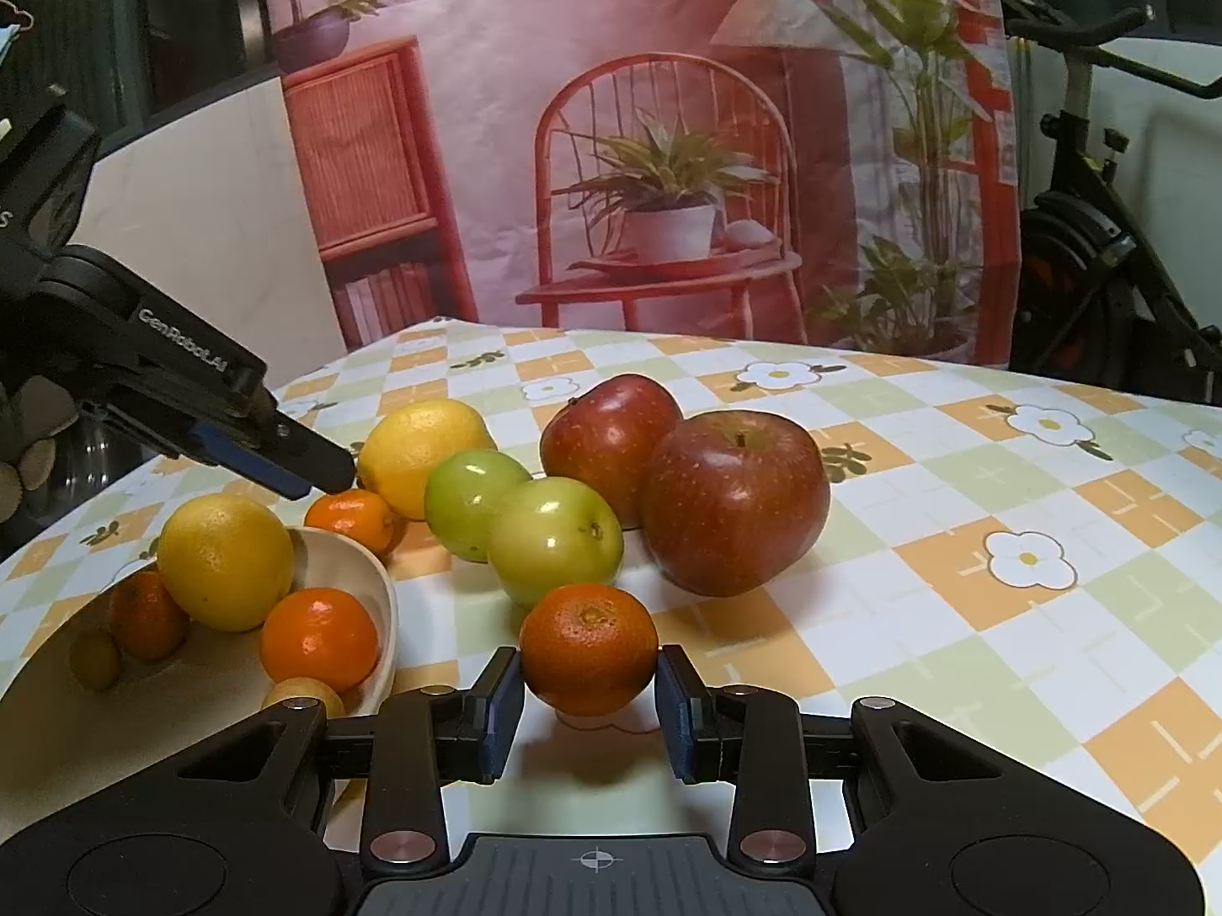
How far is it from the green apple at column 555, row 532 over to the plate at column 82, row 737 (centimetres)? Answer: 21.6 centimetres.
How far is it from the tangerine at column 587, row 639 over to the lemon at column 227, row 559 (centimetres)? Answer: 15.7 centimetres.
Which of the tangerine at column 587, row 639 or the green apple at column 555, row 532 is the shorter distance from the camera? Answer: The tangerine.
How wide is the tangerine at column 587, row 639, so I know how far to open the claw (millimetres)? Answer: 30 millimetres.
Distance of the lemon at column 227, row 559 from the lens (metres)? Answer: 0.211 metres.
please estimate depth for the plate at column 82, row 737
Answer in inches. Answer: 7.2 inches.
